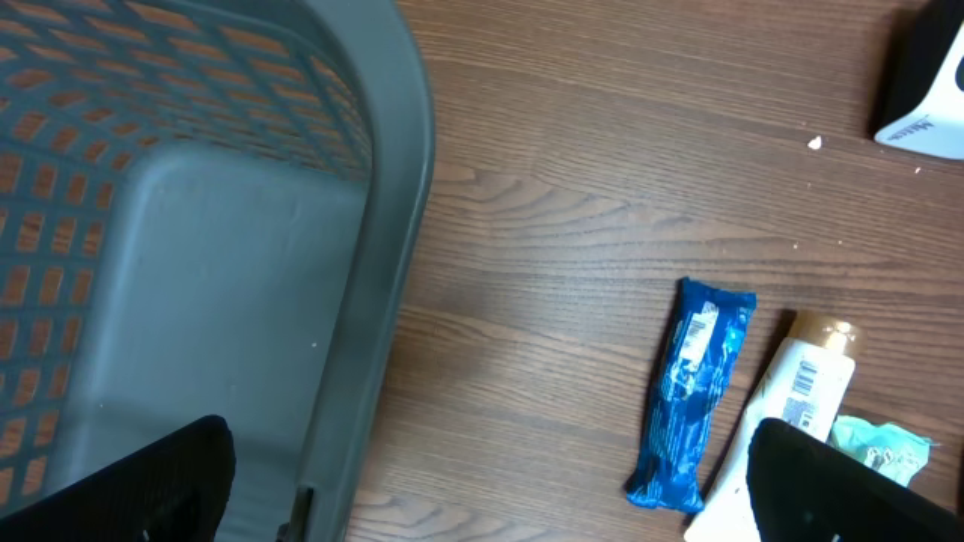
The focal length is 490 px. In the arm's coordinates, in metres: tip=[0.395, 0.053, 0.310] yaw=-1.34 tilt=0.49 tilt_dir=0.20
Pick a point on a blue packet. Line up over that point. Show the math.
Blue packet: at (714, 310)
Spot straight below the gripper: (476, 324)
Error right in the image: about 0.188 m
Error up in the image: about 0.014 m
Image right, in the arm's axes = (cos(yaw), sin(yaw)) = (cos(-1.34), sin(-1.34)) = (0.229, -0.973)
Image up, in the arm's axes = (-sin(yaw), cos(yaw)) = (0.973, 0.229)
Move = error right * image right + error up * image up = 0.188 * (0.229, -0.973) + 0.014 * (0.973, 0.229) = (0.057, -0.180) m
New position = tip + move = (0.395, 0.053) + (0.057, -0.180) = (0.452, -0.127) m
Length of the move = sqrt(0.057^2 + (-0.180)^2) = 0.189 m
Lined up already (within 0.02 m)? 0.189 >= 0.02, so no
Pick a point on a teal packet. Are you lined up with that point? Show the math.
Teal packet: at (884, 446)
Spot straight below the gripper: (476, 324)
Error right in the image: about 0.314 m
Error up in the image: about -0.089 m
Image right, in the arm's axes = (cos(yaw), sin(yaw)) = (cos(-1.34), sin(-1.34)) = (0.229, -0.973)
Image up, in the arm's axes = (-sin(yaw), cos(yaw)) = (0.973, 0.229)
Move = error right * image right + error up * image up = 0.314 * (0.229, -0.973) + (-0.089) * (0.973, 0.229) = (-0.015, -0.326) m
New position = tip + move = (0.395, 0.053) + (-0.015, -0.326) = (0.380, -0.273) m
Length of the move = sqrt((-0.015)^2 + (-0.326)^2) = 0.326 m
Lined up (within 0.02 m)? 0.326 >= 0.02, so no
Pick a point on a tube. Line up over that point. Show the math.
Tube: at (799, 396)
Spot straight below the gripper: (476, 324)
Error right in the image: about 0.246 m
Error up in the image: about -0.051 m
Image right, in the arm's axes = (cos(yaw), sin(yaw)) = (cos(-1.34), sin(-1.34)) = (0.229, -0.973)
Image up, in the arm's axes = (-sin(yaw), cos(yaw)) = (0.973, 0.229)
Move = error right * image right + error up * image up = 0.246 * (0.229, -0.973) + (-0.051) * (0.973, 0.229) = (0.007, -0.251) m
New position = tip + move = (0.395, 0.053) + (0.007, -0.251) = (0.402, -0.198) m
Length of the move = sqrt(0.007^2 + (-0.251)^2) = 0.251 m
Lined up already (within 0.02 m)? 0.251 >= 0.02, so no
